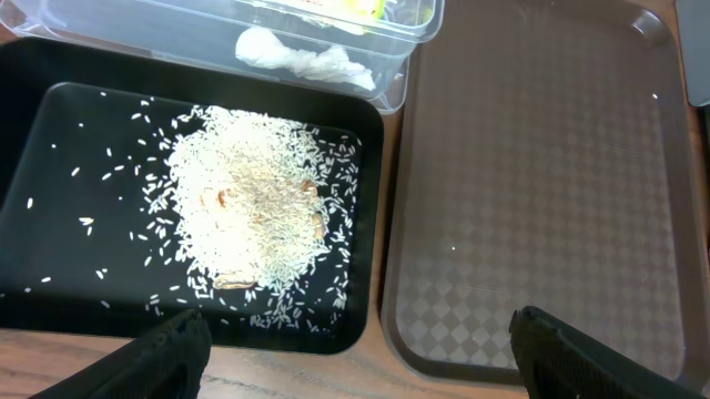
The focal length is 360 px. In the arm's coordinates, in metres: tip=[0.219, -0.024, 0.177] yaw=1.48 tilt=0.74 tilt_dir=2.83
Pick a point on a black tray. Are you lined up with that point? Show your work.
Black tray: pixel (58, 75)
Spot straight below the gripper: (306, 308)
Error right in the image: about -0.197 m
Error up in the image: about 0.170 m
Image right, in the arm's axes = (cos(yaw), sin(yaw)) = (cos(1.48), sin(1.48)) = (0.091, 0.996)
Image up, in the arm's axes = (-sin(yaw), cos(yaw)) = (-0.996, 0.091)
Move = error right * image right + error up * image up = -0.197 * (0.091, 0.996) + 0.170 * (-0.996, 0.091) = (-0.187, -0.181) m
Goal = tip + move = (0.219, -0.024) + (-0.187, -0.181) = (0.032, -0.205) m
Length of the move = sqrt((-0.187)^2 + (-0.181)^2) = 0.260 m
Lined up (within 0.02 m)? 0.260 >= 0.02, so no
